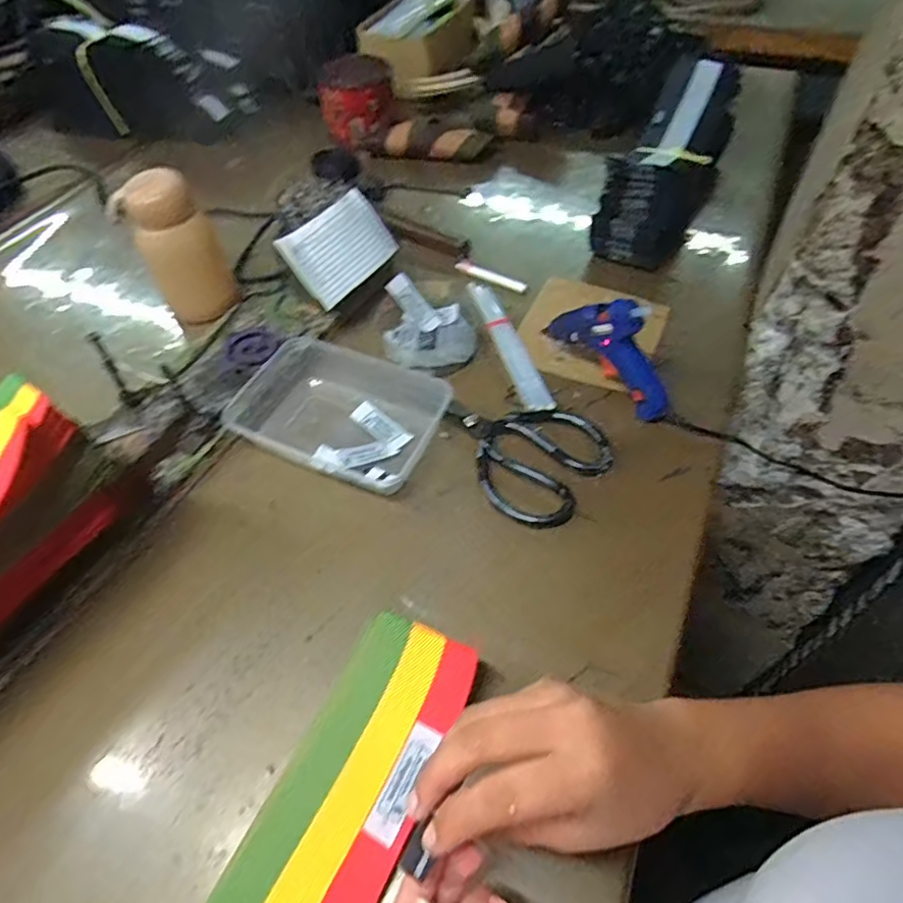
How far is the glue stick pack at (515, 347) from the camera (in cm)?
58.6
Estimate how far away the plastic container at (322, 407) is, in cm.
52.7
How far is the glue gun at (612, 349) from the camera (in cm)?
52.8
